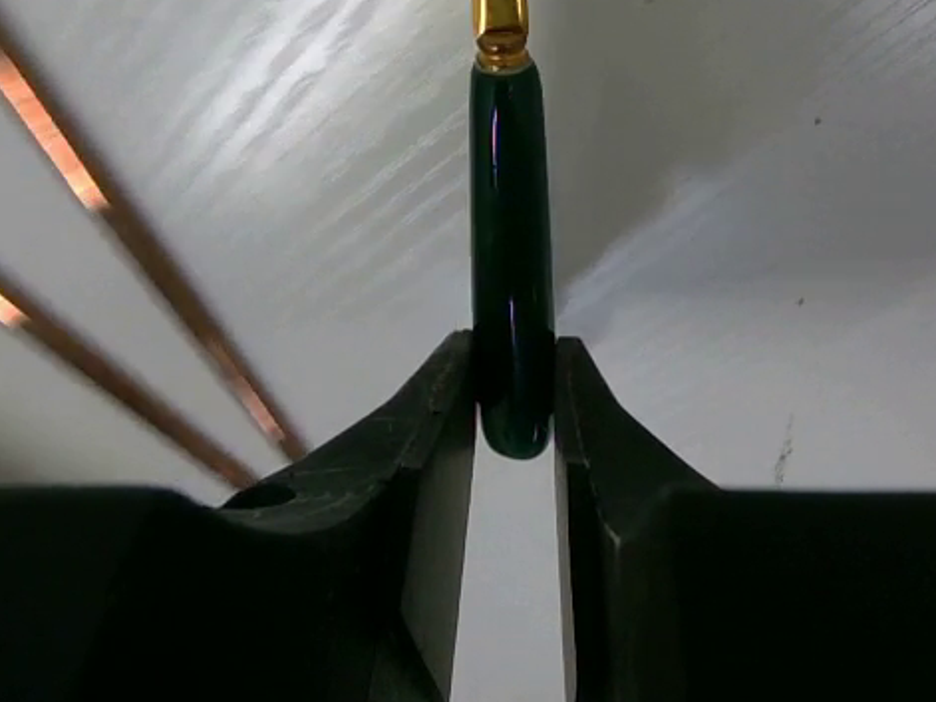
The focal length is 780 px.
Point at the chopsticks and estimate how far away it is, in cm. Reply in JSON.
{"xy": [112, 227], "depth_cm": 16.0}
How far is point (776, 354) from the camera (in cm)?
16.7
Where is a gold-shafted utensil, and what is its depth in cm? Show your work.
Location: (509, 217)
Edges: (469, 120), (542, 118)
Size in the image = √((542 − 469)² + (120 − 118)²) = 73 px
True size ≈ 1.2 cm
Depth = focal length × true size / size in the image = 780 × 1.2 / 73 = 12.8 cm
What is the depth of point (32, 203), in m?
0.158
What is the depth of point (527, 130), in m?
0.122
